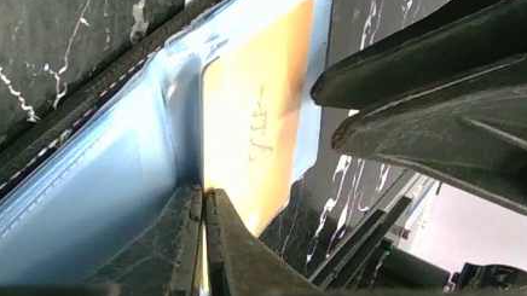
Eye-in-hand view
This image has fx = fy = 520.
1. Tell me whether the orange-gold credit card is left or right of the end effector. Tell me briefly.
Right for the orange-gold credit card.
